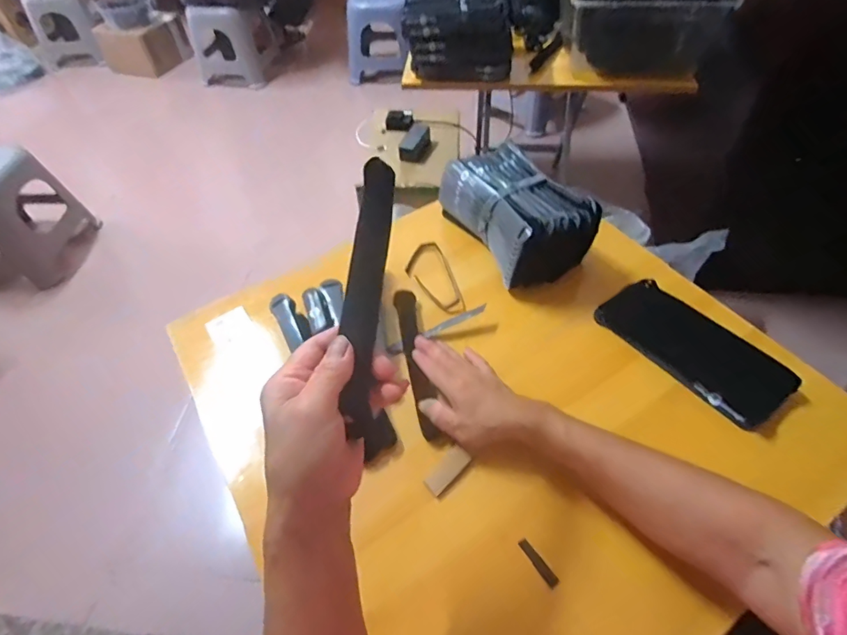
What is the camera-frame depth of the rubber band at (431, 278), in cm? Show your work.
Opposite edges: (414, 252), (466, 306)
Actual size across the view ~ 10.2 cm
Size in pixels = sqrt((466 - 414)**2 + (306 - 252)**2) = 75 px
Focal length ~ 480 px
Distance = focal length * actual size / size in pixels = 480 * 10.2 / 75 = 65.3 cm
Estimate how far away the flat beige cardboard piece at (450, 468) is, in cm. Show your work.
Opposite edges: (465, 450), (430, 492)
Actual size across the view ~ 5.4 cm
Size in pixels = sqrt((465 - 430)**2 + (492 - 450)**2) = 55 px
Distance = focal length * actual size / size in pixels = 480 * 5.4 / 55 = 47.1 cm
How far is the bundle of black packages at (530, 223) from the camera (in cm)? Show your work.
Opposite edges: (454, 159), (556, 279)
Actual size across the view ~ 21.3 cm
Size in pixels = sqrt((556 - 454)**2 + (279 - 159)**2) = 157 px
Distance = focal length * actual size / size in pixels = 480 * 21.3 / 157 = 65.1 cm
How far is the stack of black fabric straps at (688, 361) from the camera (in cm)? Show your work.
Opposite edges: (616, 294), (778, 411)
Actual size across the view ~ 22.9 cm
Size in pixels = sqrt((778 - 616)**2 + (411 - 294)**2) = 200 px
Distance = focal length * actual size / size in pixels = 480 * 22.9 / 200 = 55.0 cm
